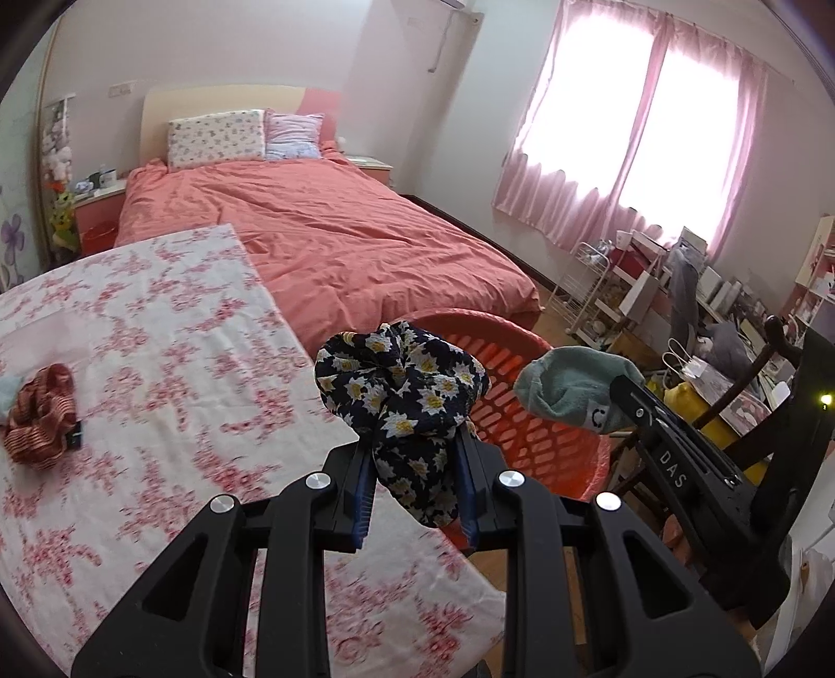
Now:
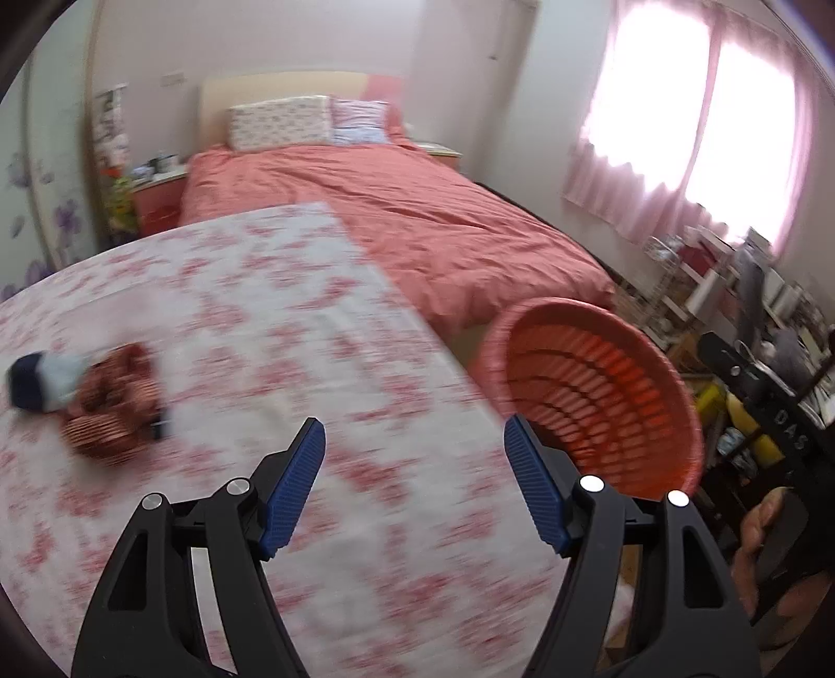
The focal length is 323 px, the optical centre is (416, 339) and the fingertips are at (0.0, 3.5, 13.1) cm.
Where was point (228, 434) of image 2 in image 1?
[126, 443]
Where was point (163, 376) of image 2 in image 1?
[80, 393]
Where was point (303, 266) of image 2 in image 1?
[202, 289]
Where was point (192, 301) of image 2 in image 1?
[106, 324]
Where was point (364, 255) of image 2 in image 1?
[258, 276]
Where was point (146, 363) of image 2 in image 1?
[68, 381]
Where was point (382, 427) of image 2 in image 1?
[248, 437]
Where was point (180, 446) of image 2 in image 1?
[91, 453]
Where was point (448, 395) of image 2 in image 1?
[314, 407]
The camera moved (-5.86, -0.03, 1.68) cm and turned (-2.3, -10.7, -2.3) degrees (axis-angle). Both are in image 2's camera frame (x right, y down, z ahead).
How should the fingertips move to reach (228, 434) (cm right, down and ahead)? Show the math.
Same point in image 1: (126, 443)
Lens distortion: too large to triangulate
Depth ≈ 17.2 cm
Right of the camera ≈ -11.8 cm
Down from the camera ≈ 5.9 cm
From the fingertips = (right, down, depth) − fingertips = (-11.8, 5.9, 17.2) − (0.0, 3.5, 13.1) = (-11.8, 2.4, 4.1) cm
If I closed now, would that point be between the fingertips? no
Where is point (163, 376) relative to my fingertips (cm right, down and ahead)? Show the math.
Same point in image 1: (80, 393)
Lens distortion: too large to triangulate
Depth ≈ 18.7 cm
Right of the camera ≈ -19.1 cm
Down from the camera ≈ 2.8 cm
From the fingertips = (right, down, depth) − fingertips = (-19.1, 2.8, 18.7) − (0.0, 3.5, 13.1) = (-19.1, -0.7, 5.6) cm
If I closed now, would that point be between the fingertips? no
